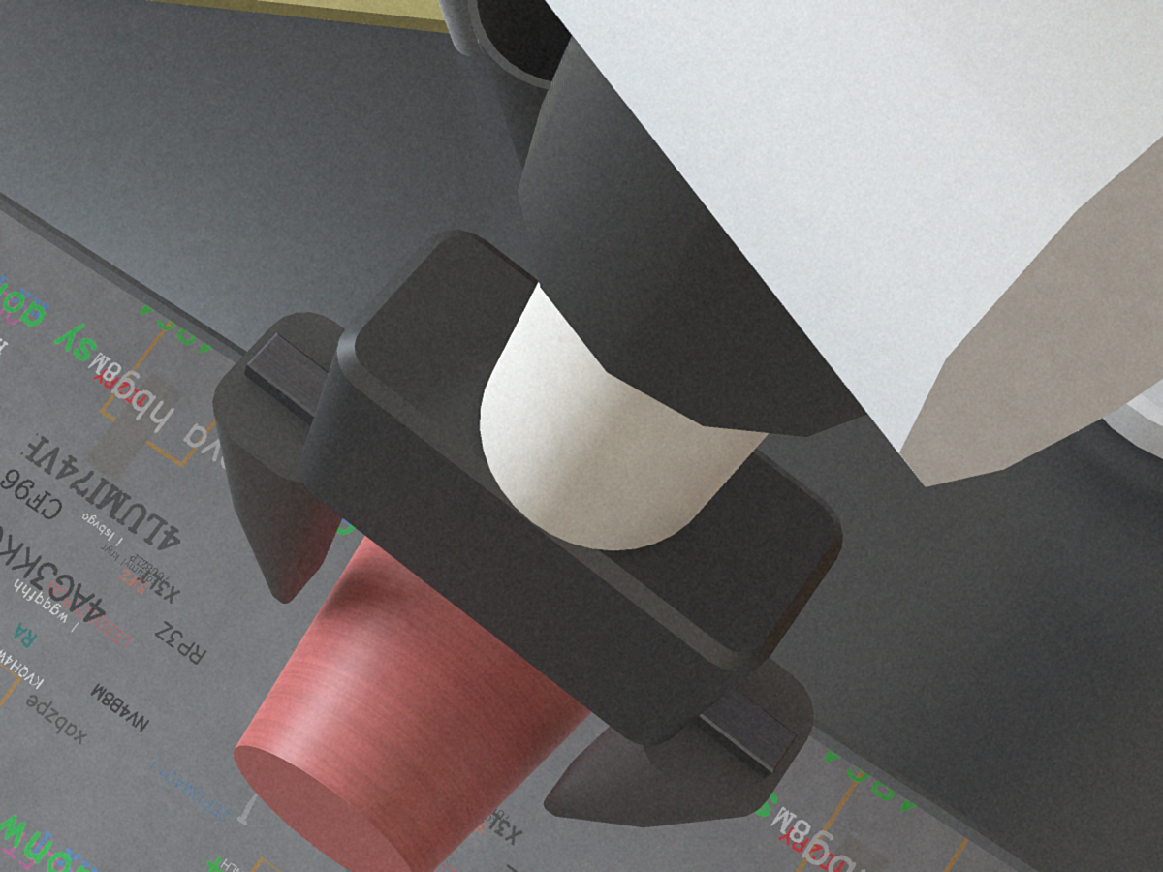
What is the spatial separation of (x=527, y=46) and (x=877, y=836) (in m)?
0.68

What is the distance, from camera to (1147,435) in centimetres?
63.8

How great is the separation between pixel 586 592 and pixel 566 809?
5.30 inches

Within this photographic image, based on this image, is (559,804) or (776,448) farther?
(776,448)

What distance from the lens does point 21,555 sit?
1.35m

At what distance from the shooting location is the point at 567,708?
47.2 cm

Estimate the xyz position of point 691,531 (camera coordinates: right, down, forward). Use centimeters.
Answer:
(1.9, 1.6, 33.0)

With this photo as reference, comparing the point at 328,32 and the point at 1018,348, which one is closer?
the point at 1018,348

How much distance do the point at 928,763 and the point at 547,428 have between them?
0.37m

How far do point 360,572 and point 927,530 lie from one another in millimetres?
251

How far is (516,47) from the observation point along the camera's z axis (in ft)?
2.28

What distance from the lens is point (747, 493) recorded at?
1.102ft

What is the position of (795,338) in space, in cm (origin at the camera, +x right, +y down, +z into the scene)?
(2.5, -1.1, 22.5)

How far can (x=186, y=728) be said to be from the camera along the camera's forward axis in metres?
1.29

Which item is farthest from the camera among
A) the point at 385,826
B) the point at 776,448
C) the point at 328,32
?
the point at 328,32

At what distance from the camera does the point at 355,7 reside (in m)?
0.74

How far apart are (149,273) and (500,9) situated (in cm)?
17.1

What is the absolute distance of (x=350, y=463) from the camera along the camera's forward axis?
35.3 cm

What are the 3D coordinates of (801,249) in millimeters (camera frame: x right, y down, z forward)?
(20, -17, 179)

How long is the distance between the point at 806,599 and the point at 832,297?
0.16 meters

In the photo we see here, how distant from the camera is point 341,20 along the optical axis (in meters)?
0.75

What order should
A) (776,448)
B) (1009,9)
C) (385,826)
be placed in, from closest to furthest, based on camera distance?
1. (1009,9)
2. (385,826)
3. (776,448)
